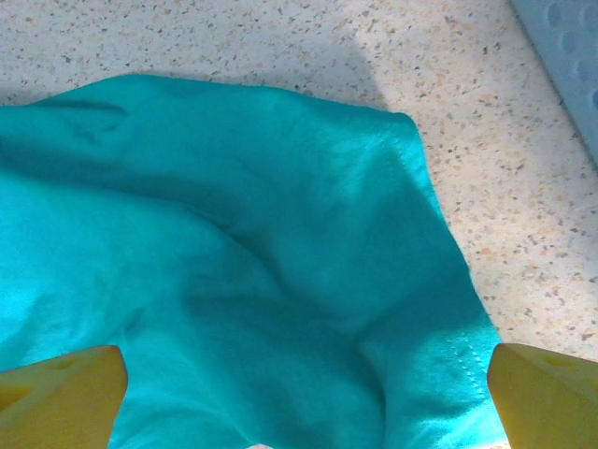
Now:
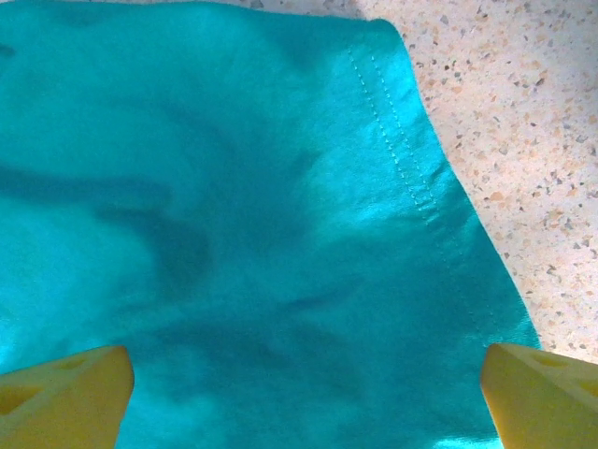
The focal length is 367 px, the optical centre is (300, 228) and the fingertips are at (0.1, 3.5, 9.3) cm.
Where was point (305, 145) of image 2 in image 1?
[340, 198]
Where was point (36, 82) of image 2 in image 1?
[142, 134]
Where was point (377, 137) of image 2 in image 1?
[394, 197]
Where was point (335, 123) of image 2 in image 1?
[364, 184]
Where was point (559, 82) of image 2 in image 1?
[534, 168]
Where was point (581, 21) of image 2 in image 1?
[550, 126]
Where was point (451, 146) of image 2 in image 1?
[452, 210]
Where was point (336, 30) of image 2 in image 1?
[370, 118]
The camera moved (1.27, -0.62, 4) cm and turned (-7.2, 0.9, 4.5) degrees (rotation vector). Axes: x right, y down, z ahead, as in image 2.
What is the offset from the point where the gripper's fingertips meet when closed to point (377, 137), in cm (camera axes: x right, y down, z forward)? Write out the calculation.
In image 1: (394, 197)
Lens distortion: small
With the camera's turn undone = (394, 197) rotated by (7.2, -0.9, -4.5) degrees = (385, 143)
Parallax in x = 385 − 377 = 8 px, too small to triangulate
Depth by eye ≈ 14.2 cm
Right of the camera = (x − centre x) × depth / focal length = (377 − 300) × 14.2 / 367 = 3.0 cm
Down from the camera = (y − centre y) × depth / focal length = (137 − 228) × 14.2 / 367 = -3.5 cm
Offset = (right, down, depth) − fingertips = (3.0, -3.5, 14.2) − (0.1, 3.5, 9.3) = (2.9, -7.0, 4.9) cm
Is that point where the fingertips would close? no
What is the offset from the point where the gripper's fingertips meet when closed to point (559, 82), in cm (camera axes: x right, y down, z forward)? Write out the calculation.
In image 1: (534, 168)
Lens distortion: small
With the camera's turn undone = (534, 168) rotated by (7.2, -0.9, -4.5) degrees = (526, 102)
Parallax in x = 526 − 559 = -33 px
Pixels from centre = 526 − 300 = 226 px
Depth = (focal length × move right − pixels from centre × move ahead) / parallax = (367 × 1.27 − 226 × 4) / (-33) = (466.09 − 904) / (-33) = -437.91 / (-33) = 13.3 cm
Right of the camera = (x − centre x) × depth / focal length = (559 − 300) × 13.3 / 367 = 9.4 cm
Down from the camera = (y − centre y) × depth / focal length = (82 − 228) × 13.3 / 367 = -5.3 cm
Offset = (right, down, depth) − fingertips = (9.4, -5.3, 13.3) − (0.1, 3.5, 9.3) = (9.3, -8.8, 4.0) cm
Is that point where the fingertips would close? no
